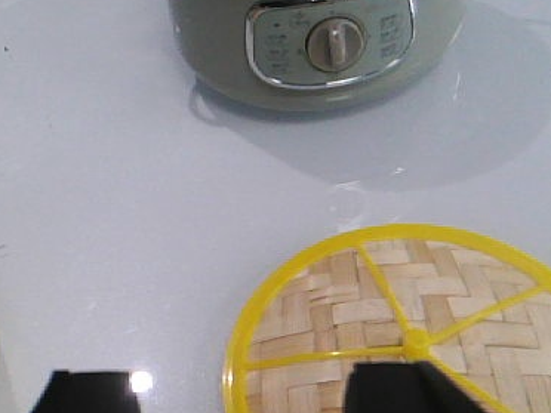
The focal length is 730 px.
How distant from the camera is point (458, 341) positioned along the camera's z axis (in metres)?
0.409

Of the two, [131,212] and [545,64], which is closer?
[131,212]

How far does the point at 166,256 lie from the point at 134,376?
0.095m

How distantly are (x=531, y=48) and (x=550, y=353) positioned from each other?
308 millimetres

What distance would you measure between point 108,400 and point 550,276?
403mm

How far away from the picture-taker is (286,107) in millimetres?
564

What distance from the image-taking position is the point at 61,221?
544mm

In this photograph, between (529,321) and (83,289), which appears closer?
(529,321)

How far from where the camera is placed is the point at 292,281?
46.3 centimetres

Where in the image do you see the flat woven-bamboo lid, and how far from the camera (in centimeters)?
(416, 345), 40.4 centimeters

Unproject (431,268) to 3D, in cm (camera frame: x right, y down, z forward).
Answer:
(9.5, 3.8, 45.3)

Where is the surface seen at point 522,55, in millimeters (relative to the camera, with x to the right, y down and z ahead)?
(201, -124, 620)

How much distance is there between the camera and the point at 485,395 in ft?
1.278

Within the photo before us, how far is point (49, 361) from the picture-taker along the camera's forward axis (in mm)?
463

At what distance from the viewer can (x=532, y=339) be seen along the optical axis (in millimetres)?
414

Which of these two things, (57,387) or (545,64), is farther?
(545,64)

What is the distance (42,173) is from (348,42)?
0.264 meters

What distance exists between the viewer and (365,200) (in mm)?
532
